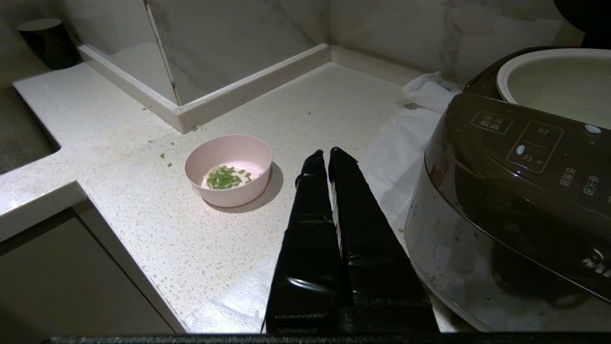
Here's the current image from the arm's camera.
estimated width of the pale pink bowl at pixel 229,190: 12 centimetres.
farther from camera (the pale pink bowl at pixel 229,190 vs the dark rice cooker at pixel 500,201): The pale pink bowl.
